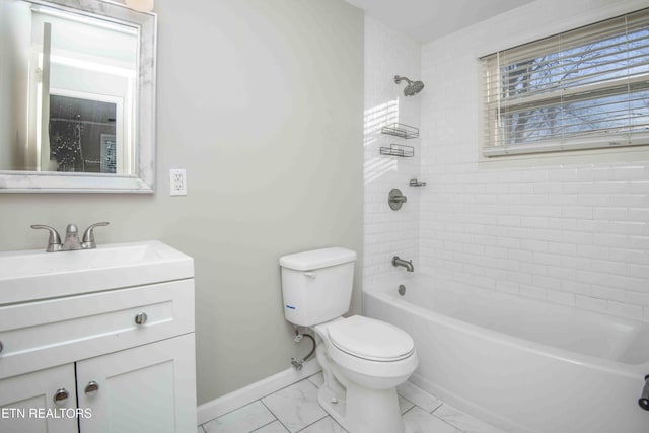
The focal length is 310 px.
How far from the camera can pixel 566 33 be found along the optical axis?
1.99m

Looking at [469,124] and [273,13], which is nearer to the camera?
[273,13]

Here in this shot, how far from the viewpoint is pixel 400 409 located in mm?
1702

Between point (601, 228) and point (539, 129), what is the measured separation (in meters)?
0.75

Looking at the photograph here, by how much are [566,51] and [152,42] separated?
2.47 metres

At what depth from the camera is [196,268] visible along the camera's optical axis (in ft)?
5.13

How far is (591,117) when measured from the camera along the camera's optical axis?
1.92 m

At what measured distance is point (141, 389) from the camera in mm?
1012

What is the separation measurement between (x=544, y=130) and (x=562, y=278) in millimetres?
1007

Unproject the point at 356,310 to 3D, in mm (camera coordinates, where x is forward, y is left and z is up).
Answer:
(2324, -243, -719)

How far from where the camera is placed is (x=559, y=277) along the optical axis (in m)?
2.02

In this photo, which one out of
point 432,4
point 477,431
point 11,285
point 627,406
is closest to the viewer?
point 11,285

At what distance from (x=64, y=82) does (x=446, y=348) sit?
7.43ft

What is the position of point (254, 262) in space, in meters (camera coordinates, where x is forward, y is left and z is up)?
(1.76, 0.41, -0.26)

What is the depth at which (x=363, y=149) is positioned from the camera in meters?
2.30

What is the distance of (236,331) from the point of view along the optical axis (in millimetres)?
1708

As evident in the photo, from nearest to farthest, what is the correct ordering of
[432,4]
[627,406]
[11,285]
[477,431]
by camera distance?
1. [11,285]
2. [627,406]
3. [477,431]
4. [432,4]

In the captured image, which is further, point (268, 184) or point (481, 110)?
point (481, 110)

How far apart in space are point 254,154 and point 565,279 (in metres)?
2.14

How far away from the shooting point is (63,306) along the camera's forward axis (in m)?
0.88

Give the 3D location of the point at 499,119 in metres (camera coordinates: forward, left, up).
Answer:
(2.32, -1.33, 0.74)

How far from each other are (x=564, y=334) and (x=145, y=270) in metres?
2.35
